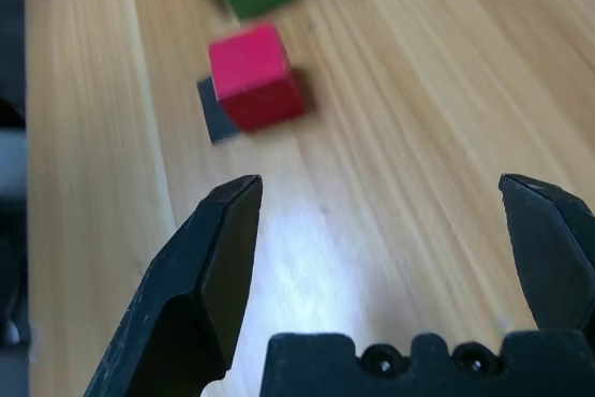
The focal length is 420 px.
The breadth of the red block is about 4 cm.
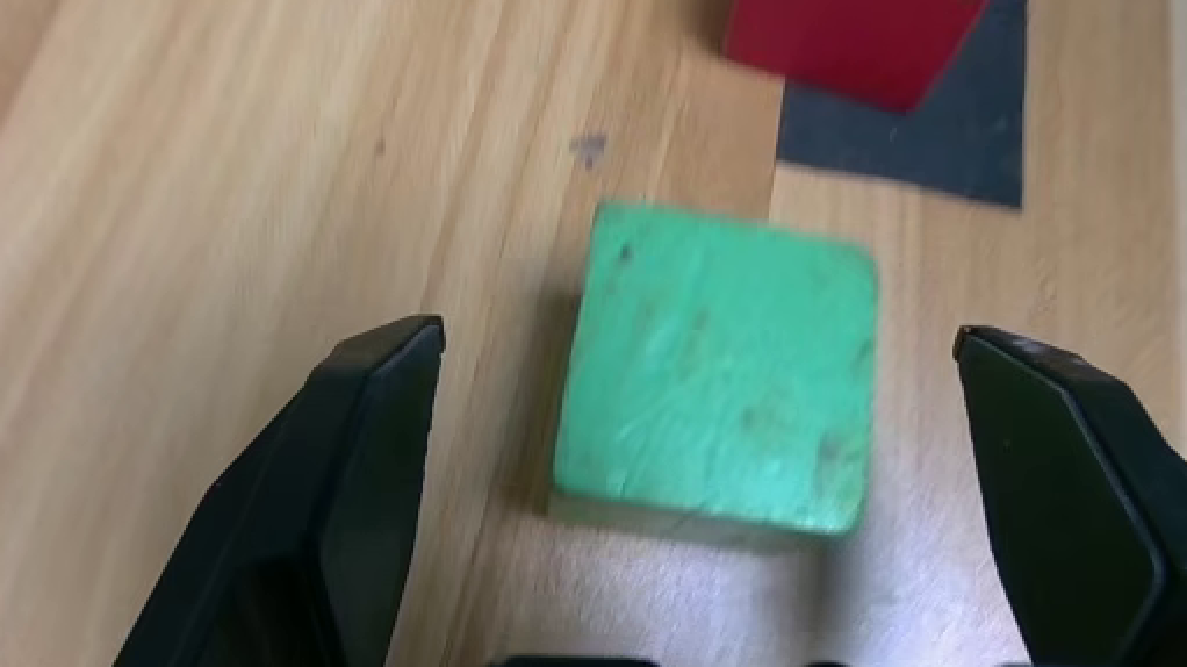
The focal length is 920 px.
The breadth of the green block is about 4 cm.
